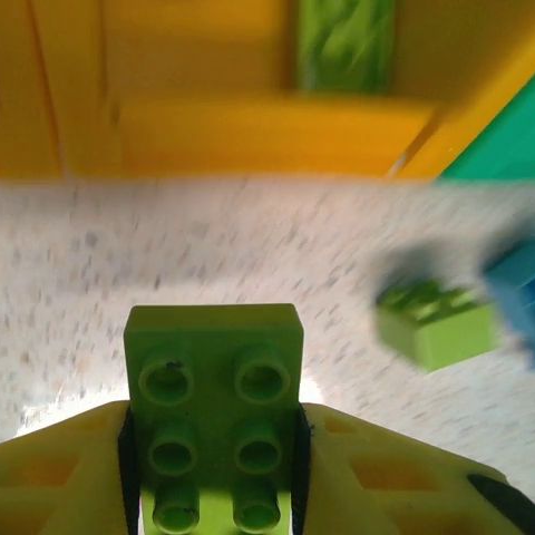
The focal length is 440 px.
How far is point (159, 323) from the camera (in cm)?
8.0
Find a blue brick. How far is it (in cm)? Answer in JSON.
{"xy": [527, 279], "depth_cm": 17.2}
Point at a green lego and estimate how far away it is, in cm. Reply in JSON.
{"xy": [215, 370], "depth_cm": 7.9}
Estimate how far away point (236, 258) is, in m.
0.171
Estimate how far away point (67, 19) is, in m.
0.084
